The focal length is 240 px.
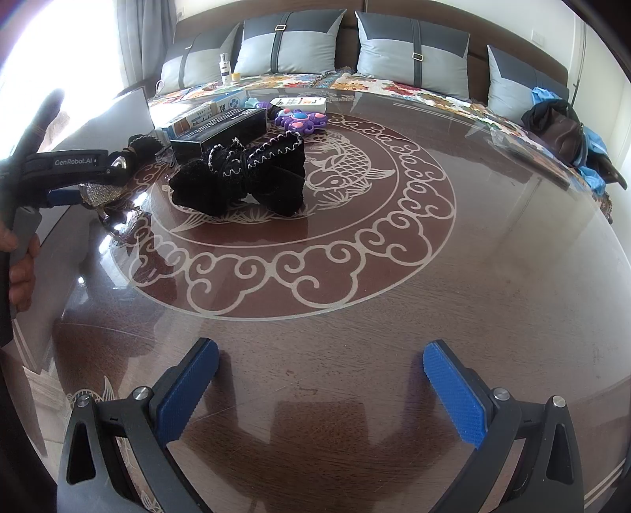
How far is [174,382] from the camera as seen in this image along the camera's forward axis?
0.226 ft

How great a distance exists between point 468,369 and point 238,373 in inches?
4.08

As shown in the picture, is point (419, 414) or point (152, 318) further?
point (152, 318)

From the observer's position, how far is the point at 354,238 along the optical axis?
157 mm

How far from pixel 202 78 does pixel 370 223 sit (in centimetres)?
149.2

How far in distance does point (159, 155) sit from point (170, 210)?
9.6 centimetres

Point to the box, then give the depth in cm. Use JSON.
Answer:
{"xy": [221, 132], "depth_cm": 19.9}

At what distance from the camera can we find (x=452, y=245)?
15.6 cm

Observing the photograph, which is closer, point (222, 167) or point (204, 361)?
point (204, 361)

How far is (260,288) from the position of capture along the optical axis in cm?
13.6

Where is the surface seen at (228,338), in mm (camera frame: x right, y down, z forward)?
(-47, 35, 118)

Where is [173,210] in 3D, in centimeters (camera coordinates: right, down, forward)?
(-12.7, -5.3, 17.9)

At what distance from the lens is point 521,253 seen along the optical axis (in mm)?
153

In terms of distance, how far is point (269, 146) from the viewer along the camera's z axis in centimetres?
14.1

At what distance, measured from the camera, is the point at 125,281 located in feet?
0.449

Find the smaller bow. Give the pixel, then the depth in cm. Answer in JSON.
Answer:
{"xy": [245, 178], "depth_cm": 14.7}

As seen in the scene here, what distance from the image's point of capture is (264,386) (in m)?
0.104

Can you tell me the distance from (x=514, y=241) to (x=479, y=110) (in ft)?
3.360

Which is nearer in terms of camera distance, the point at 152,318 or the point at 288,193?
the point at 152,318
